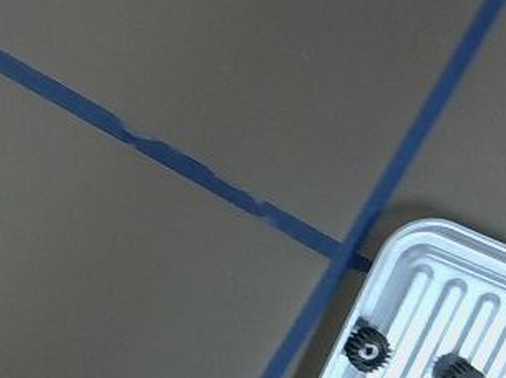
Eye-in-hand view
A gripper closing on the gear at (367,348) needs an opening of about 0.022 m.
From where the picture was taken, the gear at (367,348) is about 0.399 m away.
